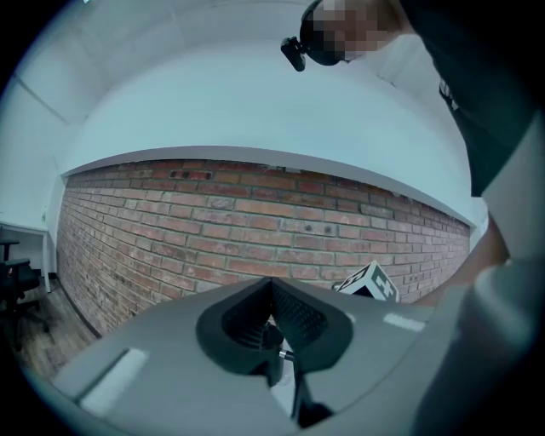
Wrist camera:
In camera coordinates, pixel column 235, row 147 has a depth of 39.0 cm.
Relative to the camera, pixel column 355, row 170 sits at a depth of 41.6 cm.
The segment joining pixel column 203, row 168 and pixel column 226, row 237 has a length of 32.4 cm.
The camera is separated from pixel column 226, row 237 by 46.8 cm.
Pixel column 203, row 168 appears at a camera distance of 51.4 cm.
